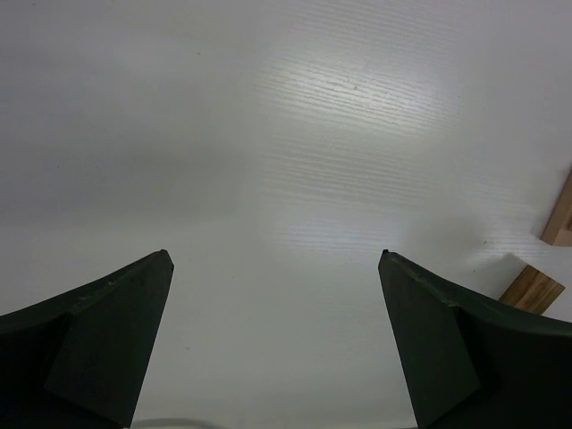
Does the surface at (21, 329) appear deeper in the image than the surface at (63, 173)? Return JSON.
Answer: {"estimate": false}
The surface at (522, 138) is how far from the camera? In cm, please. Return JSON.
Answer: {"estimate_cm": 31.9}
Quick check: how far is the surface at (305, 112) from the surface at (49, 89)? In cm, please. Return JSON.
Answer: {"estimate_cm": 17.3}
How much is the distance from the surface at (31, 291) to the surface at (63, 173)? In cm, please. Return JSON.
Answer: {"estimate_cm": 10.5}
